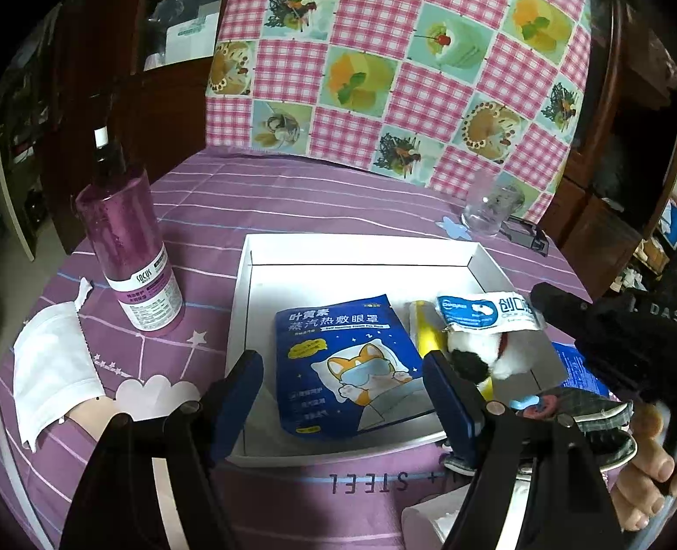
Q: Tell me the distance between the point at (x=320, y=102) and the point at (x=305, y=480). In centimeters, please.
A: Roughly 51.8 centimetres
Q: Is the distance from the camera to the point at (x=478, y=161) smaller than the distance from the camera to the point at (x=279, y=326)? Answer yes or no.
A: No
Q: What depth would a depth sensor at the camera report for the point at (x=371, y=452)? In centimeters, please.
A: Roughly 11.7 centimetres
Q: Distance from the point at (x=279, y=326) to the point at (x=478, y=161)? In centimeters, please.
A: Roughly 46.6 centimetres
